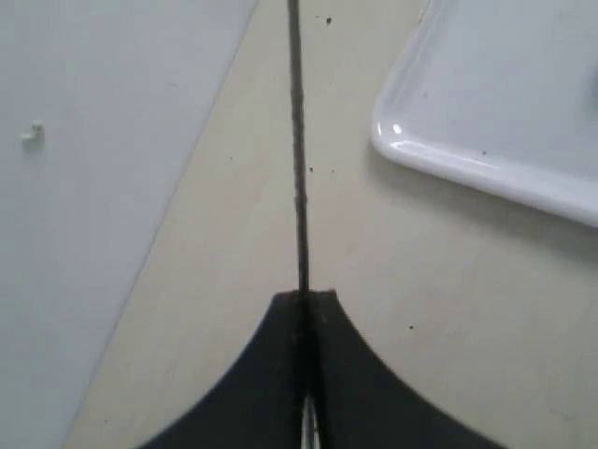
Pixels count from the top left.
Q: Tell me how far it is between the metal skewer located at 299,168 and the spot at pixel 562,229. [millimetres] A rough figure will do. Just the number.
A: 175
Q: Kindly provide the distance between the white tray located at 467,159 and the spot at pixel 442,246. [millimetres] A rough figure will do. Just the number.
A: 47
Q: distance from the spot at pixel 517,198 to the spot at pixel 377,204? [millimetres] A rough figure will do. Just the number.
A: 79
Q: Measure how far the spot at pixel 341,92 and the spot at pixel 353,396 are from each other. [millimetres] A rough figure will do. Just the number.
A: 274
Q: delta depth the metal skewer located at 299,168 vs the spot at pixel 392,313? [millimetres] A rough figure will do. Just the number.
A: 90
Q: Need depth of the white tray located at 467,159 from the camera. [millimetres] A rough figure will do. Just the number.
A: 238
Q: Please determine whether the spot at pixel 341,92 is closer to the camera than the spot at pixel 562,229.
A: No
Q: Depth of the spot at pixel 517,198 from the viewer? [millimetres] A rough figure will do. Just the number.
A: 211
